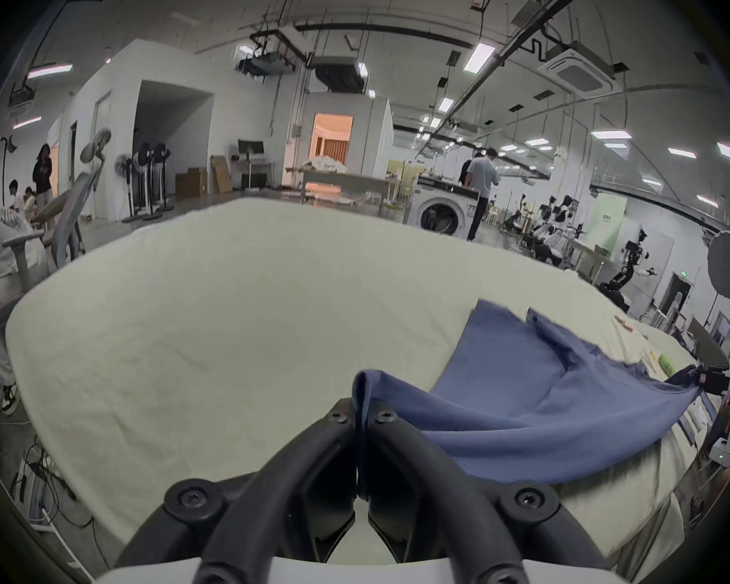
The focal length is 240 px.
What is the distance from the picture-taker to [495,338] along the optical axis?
0.358 meters

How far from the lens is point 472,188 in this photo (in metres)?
1.907

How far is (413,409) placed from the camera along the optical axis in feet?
0.516

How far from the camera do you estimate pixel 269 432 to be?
0.570ft

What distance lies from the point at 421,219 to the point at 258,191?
15.466 feet

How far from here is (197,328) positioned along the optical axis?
0.258 meters

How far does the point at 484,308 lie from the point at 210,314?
1.529ft

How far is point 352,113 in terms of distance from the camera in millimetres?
5526

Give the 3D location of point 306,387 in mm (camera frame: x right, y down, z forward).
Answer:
(-60, 98, 226)

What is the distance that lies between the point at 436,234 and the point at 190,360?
1007 millimetres

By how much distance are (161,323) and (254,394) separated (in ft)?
0.591

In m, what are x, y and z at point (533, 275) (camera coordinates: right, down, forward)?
(0.656, -0.067, 0.782)

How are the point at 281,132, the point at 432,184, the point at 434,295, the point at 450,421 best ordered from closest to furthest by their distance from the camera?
the point at 450,421 → the point at 434,295 → the point at 432,184 → the point at 281,132

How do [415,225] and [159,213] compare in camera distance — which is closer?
[415,225]

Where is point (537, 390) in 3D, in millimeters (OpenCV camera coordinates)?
(246, 138, 263)

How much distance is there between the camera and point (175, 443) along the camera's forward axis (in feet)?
0.436

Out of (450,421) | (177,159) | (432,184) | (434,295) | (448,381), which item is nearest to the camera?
(450,421)

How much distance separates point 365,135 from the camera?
581.1cm

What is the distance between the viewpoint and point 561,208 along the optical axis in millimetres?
3649

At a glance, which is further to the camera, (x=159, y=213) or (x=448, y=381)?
(x=159, y=213)

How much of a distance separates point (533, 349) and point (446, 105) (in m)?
8.214

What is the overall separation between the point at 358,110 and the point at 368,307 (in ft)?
23.668

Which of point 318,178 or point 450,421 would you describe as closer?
point 450,421
